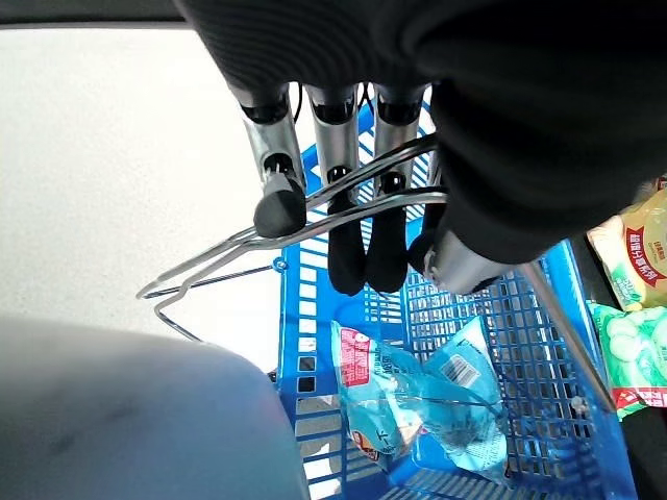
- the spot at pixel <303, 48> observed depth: 7cm.
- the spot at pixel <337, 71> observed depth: 7cm.
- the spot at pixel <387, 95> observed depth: 11cm.
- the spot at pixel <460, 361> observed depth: 35cm.
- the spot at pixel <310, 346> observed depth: 36cm.
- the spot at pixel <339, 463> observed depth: 34cm.
